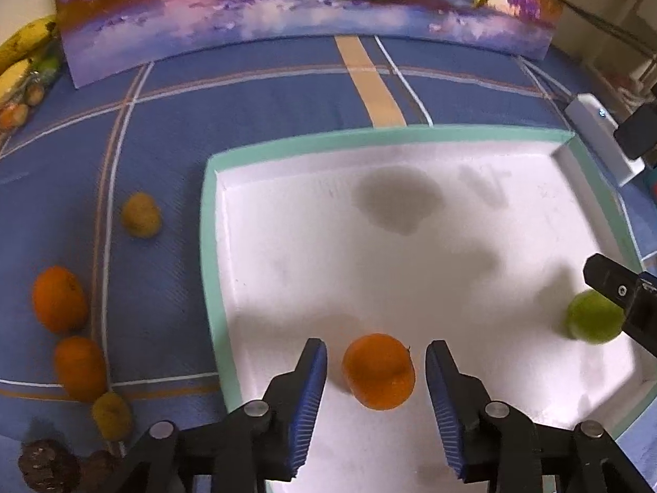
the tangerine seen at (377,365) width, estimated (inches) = 1.1
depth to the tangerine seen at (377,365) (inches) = 5.1
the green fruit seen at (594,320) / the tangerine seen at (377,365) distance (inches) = 5.6
